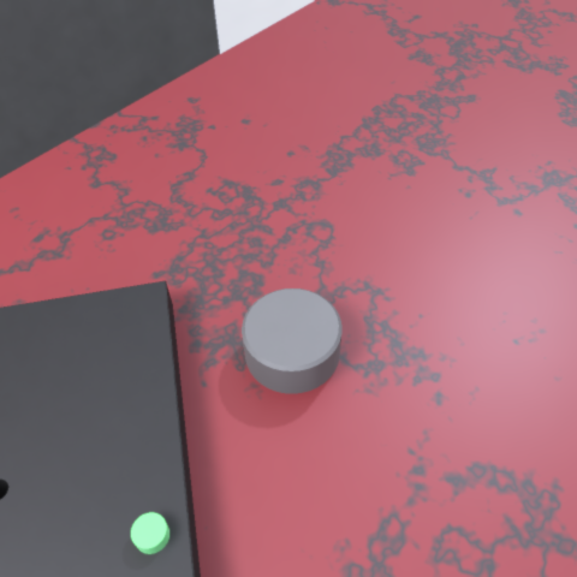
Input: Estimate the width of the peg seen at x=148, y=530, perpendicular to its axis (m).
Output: 0.011
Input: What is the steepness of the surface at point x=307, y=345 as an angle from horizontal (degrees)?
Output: 0
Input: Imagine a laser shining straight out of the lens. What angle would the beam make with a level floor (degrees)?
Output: 52
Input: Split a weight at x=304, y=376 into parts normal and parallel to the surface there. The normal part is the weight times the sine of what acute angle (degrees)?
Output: 0
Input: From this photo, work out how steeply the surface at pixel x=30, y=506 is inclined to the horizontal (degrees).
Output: 0
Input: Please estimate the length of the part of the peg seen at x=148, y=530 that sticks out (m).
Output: 0.006
